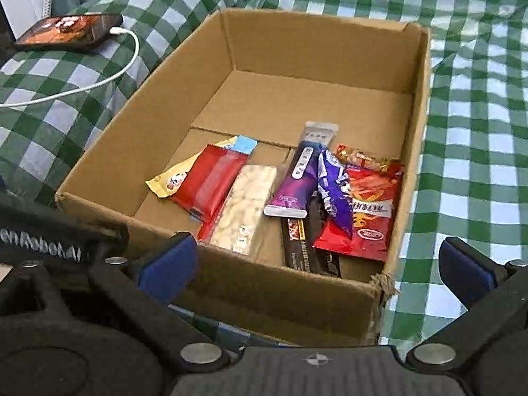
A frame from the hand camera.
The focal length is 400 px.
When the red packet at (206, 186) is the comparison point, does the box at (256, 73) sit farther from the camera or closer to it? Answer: Farther.
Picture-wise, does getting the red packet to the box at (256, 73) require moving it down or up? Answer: Up.
